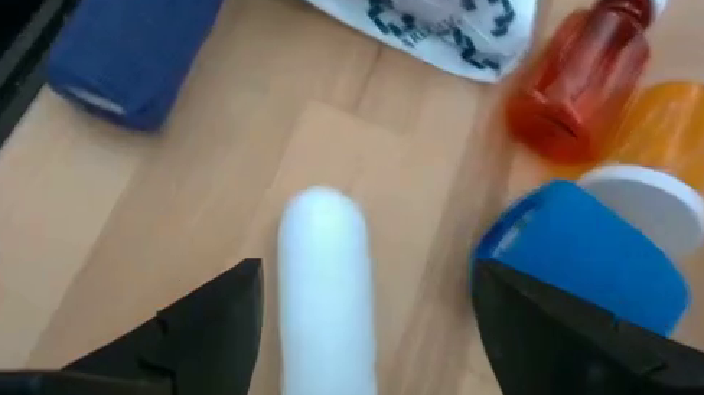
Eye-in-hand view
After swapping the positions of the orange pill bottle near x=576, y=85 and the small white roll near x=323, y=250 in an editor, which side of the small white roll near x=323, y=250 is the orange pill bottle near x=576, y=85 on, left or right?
left
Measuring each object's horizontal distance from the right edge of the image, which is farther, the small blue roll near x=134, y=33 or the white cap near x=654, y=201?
the small blue roll
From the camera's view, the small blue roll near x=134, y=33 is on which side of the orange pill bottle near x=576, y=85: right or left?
left
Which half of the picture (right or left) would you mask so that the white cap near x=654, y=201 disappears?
right
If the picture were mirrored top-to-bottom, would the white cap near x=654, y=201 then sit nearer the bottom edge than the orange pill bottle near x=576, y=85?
no
